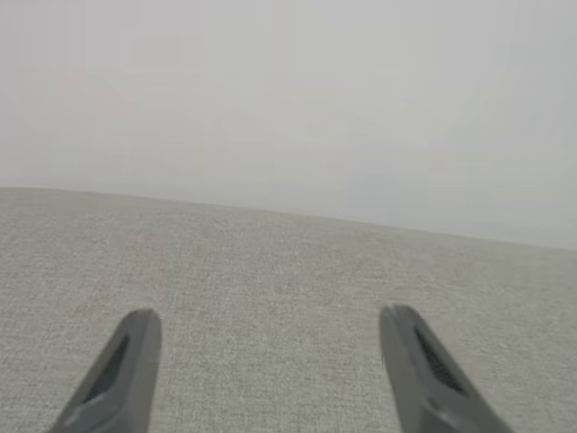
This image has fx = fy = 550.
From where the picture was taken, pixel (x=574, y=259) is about 448 millimetres away.
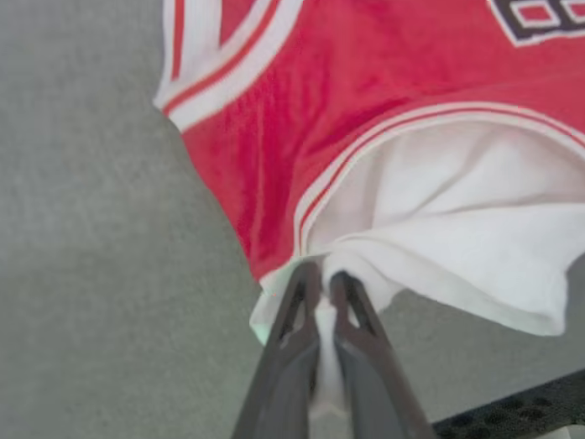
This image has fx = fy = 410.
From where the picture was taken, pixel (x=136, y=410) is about 175 millimetres away.
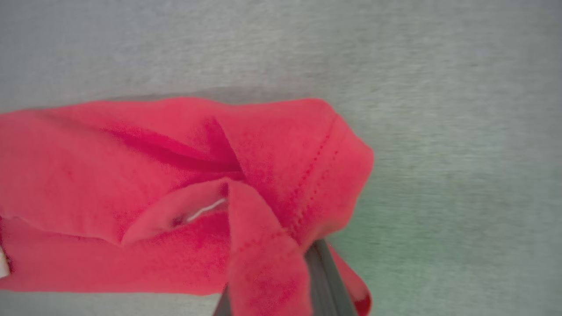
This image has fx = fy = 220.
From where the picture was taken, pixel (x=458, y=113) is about 110 millimetres away.
